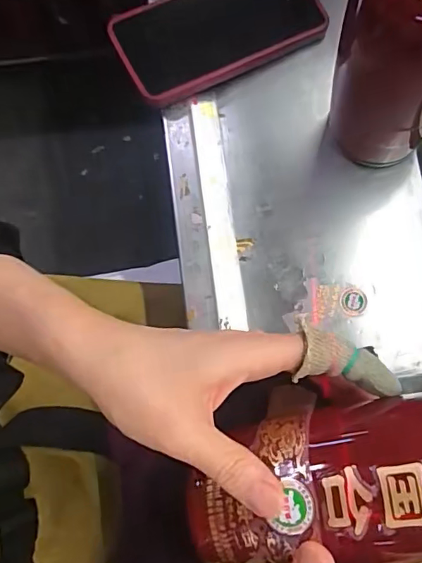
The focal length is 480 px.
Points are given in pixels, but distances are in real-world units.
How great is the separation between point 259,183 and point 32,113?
103.7 centimetres

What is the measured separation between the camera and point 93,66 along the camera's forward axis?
1.153m

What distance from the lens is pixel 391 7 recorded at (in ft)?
0.797

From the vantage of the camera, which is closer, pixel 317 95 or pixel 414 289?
pixel 414 289

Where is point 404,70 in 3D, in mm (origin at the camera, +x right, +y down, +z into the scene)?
(125, -134, 292)

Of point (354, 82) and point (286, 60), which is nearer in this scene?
point (354, 82)

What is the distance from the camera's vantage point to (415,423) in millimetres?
232

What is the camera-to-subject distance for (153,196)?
1.159m

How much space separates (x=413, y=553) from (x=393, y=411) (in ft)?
0.223

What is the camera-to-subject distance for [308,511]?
22.1 centimetres

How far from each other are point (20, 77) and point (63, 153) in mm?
185

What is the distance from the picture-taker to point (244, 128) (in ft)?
1.324

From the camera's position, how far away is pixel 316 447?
247mm

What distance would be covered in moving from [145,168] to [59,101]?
27.0 centimetres

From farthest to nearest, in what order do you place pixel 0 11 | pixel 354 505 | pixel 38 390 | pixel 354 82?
pixel 0 11, pixel 38 390, pixel 354 82, pixel 354 505

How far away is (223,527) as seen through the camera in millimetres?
240

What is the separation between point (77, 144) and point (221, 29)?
0.838m

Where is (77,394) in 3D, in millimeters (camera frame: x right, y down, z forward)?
(-100, 89, 401)

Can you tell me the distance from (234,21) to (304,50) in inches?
2.87

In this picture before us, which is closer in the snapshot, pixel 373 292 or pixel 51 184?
pixel 373 292

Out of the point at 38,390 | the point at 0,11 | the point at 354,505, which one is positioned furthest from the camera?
the point at 0,11

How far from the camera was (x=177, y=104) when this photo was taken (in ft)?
1.318

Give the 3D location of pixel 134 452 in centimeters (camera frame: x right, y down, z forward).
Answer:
(-4.6, 11.0, 31.8)
